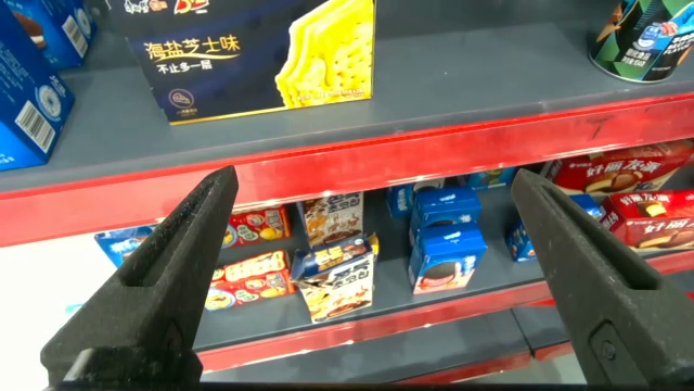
How far off is the spot at pixel x=257, y=127 from whoever took this picture? No need to be exact. Say it as you would aloud.
Answer:
Twenty-seven centimetres.
How far from the camera would you say the cracker box located at x=259, y=54 is? No need to be exact. Say it as you would aloud.
Answer:
Twenty-four centimetres.
Is the spot at pixel x=116, y=124 in excess of 70 centimetres from the lens?
Answer:
No.
Tell me: the spot at pixel x=389, y=166 or the spot at pixel x=382, y=206, which is nearer the camera?
Answer:
The spot at pixel x=389, y=166.
Estimate, in the real 3D scene, the distance from the spot at pixel x=257, y=127 to the cracker box located at x=259, y=54. No need to be exact. Say it as you would aloud.
Answer:
Five centimetres.
Is the spot at pixel x=110, y=172 less than 60 centimetres out from the lens?
Answer:
Yes.
From this vantage point, how far off is the spot at pixel x=40, y=164? No need to be exact. Say it as you would aloud.
Answer:
Twenty-five centimetres.
